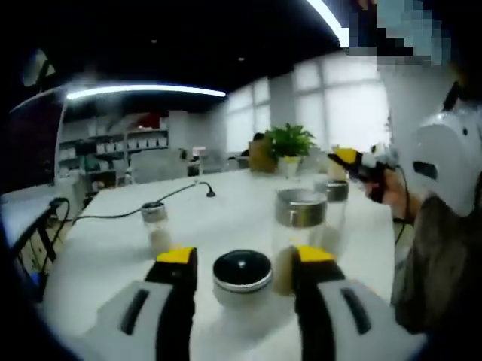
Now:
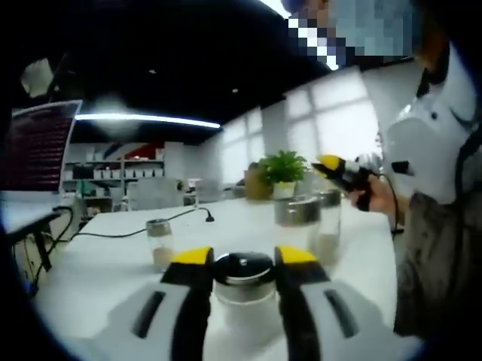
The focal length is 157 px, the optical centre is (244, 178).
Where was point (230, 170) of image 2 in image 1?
[235, 139]
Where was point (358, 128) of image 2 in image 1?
[367, 109]
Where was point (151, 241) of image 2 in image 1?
[146, 226]
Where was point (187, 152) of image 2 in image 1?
[192, 120]
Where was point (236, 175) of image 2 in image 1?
[241, 144]
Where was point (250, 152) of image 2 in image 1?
[256, 122]
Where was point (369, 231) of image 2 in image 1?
[371, 223]
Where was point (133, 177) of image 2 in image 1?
[137, 147]
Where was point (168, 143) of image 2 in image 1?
[171, 112]
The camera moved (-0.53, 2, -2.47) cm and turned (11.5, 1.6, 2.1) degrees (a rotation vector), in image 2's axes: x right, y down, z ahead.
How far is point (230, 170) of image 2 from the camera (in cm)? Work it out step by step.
Match in image 1: (235, 139)
Lens distortion: small
With the camera's turn undone = (235, 139) rotated by (-11.5, -1.6, -2.1) degrees = (230, 172)
Shift in y = 172 - 170 = 2 px, too small to triangulate
Depth: about 446.7 cm
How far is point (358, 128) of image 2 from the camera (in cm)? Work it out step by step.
Match in image 1: (367, 109)
Lens distortion: too large to triangulate
Depth: about 189.4 cm
